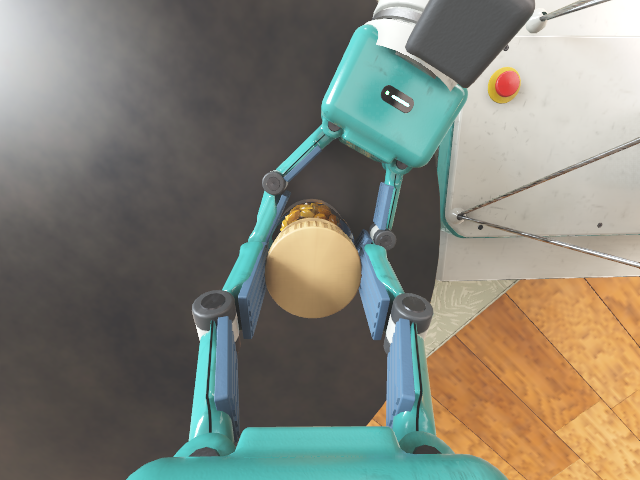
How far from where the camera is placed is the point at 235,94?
0.213m

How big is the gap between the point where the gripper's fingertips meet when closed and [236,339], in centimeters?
4.8

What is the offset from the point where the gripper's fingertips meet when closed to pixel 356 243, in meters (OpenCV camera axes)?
(0.031, -0.016, 0.063)

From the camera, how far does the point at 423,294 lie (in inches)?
10.37

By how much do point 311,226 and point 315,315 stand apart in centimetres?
4.8

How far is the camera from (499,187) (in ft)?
1.367

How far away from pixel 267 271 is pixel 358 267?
0.047 metres

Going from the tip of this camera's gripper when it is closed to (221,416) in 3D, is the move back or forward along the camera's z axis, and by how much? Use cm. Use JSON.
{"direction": "back", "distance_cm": 6.5}

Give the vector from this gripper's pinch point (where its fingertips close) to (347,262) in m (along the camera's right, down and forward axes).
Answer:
(0.017, -0.007, -0.001)

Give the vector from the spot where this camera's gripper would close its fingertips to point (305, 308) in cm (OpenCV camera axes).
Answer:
(-0.4, 1.8, 0.5)

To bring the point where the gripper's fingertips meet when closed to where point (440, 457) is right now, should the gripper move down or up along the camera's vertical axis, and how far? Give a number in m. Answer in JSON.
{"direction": "down", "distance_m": 0.022}

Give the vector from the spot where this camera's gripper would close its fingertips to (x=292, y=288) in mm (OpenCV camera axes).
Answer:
(-11, 7, 1)

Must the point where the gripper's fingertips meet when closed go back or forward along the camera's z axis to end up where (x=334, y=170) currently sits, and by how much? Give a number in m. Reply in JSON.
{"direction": "forward", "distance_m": 0.096}

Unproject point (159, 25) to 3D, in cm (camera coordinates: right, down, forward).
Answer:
(-12.2, -16.3, 20.0)

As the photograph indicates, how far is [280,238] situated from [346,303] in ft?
0.161

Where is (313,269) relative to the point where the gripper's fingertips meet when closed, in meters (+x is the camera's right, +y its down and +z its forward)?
(0.000, -0.003, -0.001)

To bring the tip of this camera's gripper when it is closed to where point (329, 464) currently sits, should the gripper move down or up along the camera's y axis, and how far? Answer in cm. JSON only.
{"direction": "down", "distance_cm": 2.1}

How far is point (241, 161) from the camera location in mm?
226

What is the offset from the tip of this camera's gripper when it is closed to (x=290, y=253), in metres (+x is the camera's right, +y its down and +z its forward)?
(-0.012, -0.012, -0.003)

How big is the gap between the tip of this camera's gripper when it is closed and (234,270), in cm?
4.0
